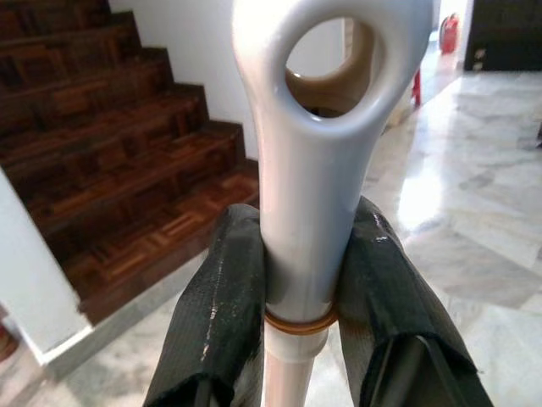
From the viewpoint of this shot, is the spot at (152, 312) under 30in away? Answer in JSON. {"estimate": false}
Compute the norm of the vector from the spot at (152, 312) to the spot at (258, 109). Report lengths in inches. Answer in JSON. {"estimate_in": 48.3}
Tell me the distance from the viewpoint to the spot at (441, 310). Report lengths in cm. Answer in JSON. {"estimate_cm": 6.3}
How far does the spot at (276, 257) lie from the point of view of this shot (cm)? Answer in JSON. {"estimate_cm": 7.7}
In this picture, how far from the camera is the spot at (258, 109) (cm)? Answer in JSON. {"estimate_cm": 6.0}
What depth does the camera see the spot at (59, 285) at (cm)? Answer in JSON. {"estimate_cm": 91.8}
